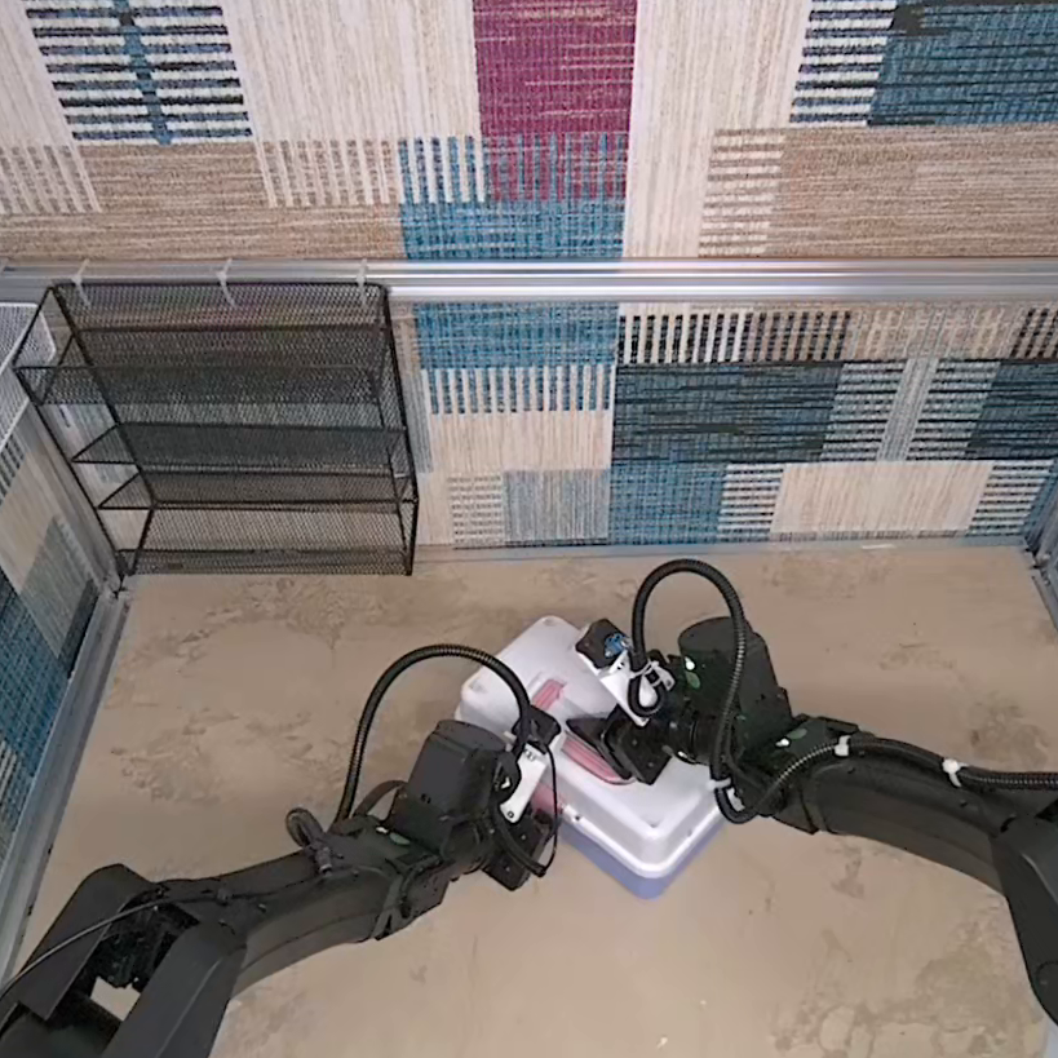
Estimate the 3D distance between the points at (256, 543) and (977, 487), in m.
0.90
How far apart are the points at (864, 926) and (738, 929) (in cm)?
12.3
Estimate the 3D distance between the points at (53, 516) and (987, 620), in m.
1.11
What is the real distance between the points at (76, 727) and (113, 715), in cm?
5.4
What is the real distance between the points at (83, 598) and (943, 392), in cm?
106.0
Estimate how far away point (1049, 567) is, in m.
1.26
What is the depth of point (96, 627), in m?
1.23
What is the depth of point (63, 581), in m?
1.17
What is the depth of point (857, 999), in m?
0.88
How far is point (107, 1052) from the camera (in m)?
0.46
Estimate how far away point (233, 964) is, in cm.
47.7
